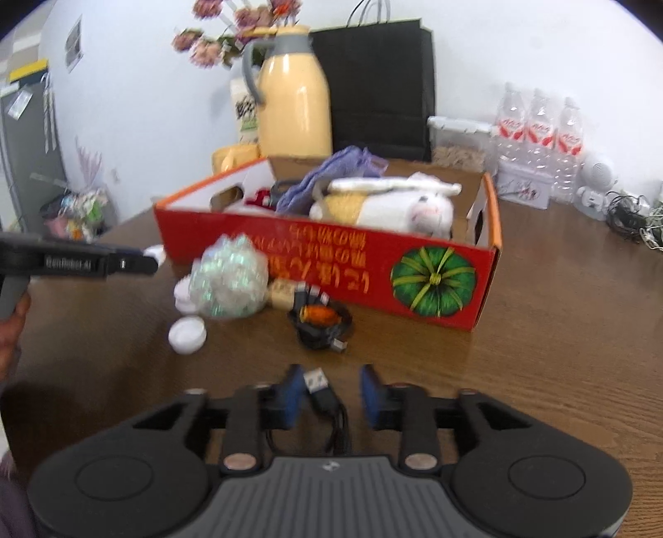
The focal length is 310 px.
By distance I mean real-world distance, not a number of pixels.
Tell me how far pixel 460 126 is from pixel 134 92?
1336 mm

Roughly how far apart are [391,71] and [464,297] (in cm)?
49.7

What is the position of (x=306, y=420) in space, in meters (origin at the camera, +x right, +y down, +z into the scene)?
(-0.015, 0.070, 0.167)

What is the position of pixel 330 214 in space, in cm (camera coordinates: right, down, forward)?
(-0.2, -6.7, 24.1)

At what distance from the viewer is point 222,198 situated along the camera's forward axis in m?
0.374

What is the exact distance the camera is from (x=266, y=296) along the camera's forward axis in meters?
0.241

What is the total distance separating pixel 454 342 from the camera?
0.209 meters

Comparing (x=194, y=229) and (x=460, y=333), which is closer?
(x=460, y=333)

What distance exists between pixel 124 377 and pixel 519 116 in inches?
28.12

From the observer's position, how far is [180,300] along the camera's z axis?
0.247m

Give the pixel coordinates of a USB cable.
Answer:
(321, 387)

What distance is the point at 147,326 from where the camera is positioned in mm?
239

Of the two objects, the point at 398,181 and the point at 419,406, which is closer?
the point at 419,406

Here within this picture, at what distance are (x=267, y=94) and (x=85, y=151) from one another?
1.853 meters

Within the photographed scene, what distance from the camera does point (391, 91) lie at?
48.0cm

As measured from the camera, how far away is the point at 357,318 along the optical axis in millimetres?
236

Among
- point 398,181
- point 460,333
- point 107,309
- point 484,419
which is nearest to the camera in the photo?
point 484,419

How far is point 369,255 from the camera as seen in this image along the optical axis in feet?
0.691
